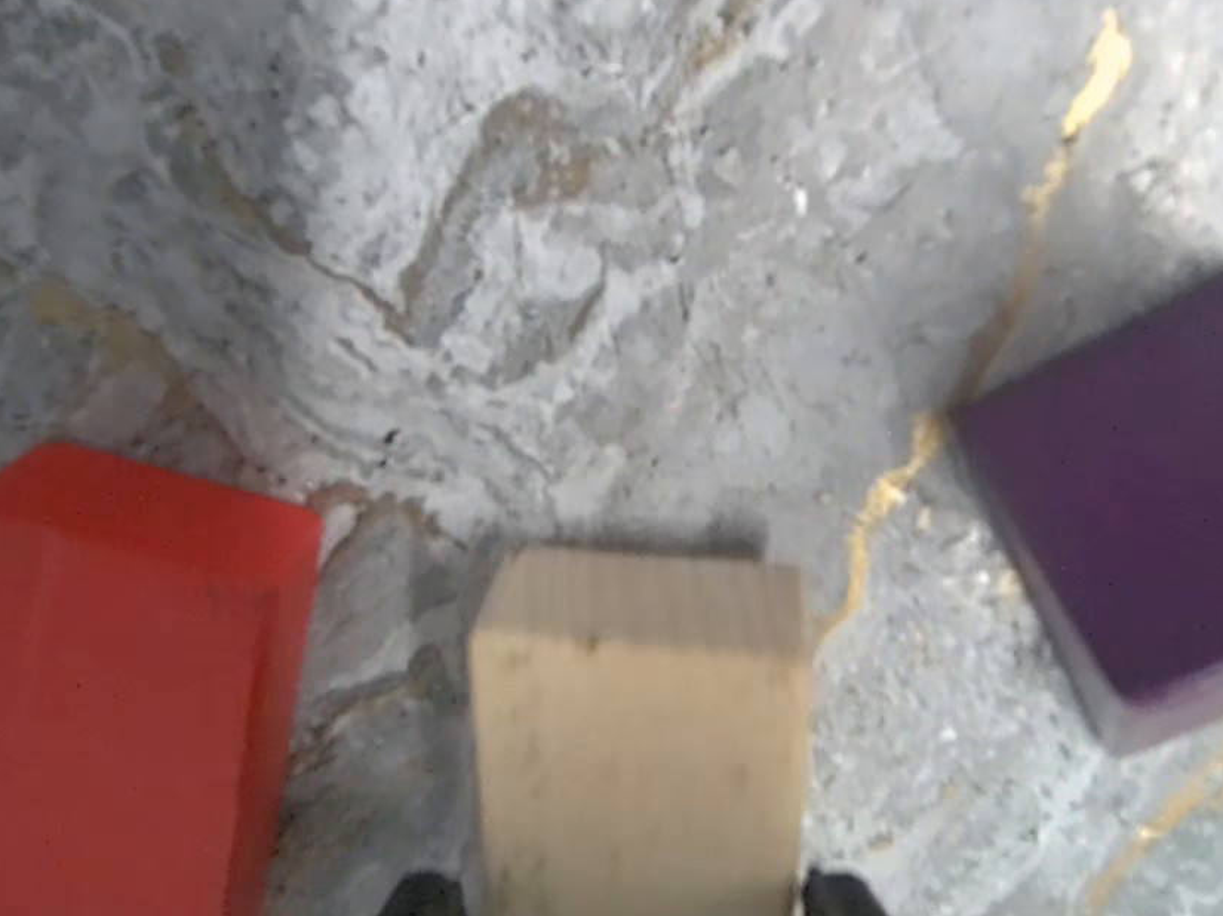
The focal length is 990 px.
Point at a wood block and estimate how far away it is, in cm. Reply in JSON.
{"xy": [644, 694], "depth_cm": 8.2}
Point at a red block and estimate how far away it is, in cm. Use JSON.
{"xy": [129, 608], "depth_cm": 8.8}
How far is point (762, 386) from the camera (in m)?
0.09
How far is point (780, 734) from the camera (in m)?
0.08
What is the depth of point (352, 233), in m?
0.09
